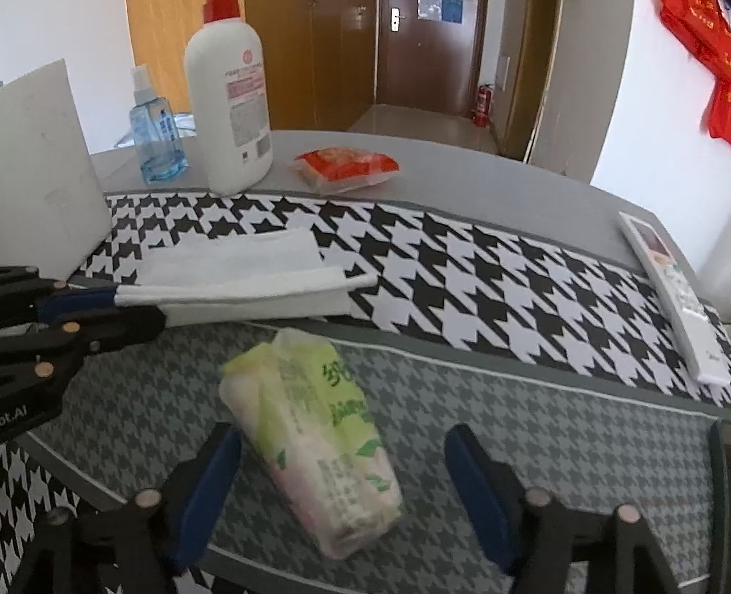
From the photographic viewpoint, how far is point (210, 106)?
20.7cm

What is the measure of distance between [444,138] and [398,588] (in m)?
2.931

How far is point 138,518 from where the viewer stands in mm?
53

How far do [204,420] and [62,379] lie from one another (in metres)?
0.064

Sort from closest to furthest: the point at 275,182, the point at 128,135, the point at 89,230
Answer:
the point at 89,230 → the point at 275,182 → the point at 128,135

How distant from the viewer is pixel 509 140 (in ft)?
7.496

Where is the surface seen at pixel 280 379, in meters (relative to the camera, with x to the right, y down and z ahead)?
(-0.027, 0.026, 0.106)

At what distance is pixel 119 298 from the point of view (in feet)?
0.410

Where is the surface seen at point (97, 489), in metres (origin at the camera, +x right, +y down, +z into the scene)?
(-0.115, 0.079, 0.096)

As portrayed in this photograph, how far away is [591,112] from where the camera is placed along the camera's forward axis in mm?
935

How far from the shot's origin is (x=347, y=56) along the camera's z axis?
211.1cm

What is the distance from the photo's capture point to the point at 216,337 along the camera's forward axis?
15.9 centimetres

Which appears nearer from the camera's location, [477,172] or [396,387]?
[396,387]

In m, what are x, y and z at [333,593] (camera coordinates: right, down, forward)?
(-0.009, 0.098, 0.084)

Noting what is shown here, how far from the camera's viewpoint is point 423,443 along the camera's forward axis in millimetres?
127

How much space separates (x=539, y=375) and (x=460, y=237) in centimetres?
11.0

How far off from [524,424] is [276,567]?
0.381ft

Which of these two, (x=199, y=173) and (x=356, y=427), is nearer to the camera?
(x=356, y=427)

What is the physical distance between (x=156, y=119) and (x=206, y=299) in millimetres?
240

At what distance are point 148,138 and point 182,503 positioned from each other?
331 mm

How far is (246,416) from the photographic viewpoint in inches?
4.10

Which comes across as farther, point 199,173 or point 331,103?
point 331,103

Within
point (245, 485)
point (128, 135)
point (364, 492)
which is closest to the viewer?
point (364, 492)
